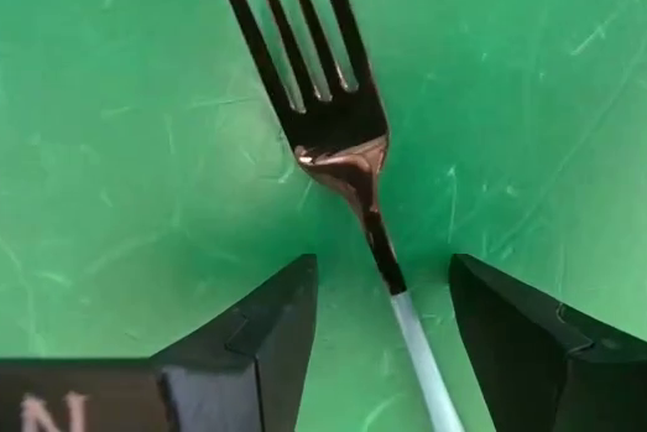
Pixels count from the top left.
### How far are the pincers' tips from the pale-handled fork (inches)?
1.6 inches

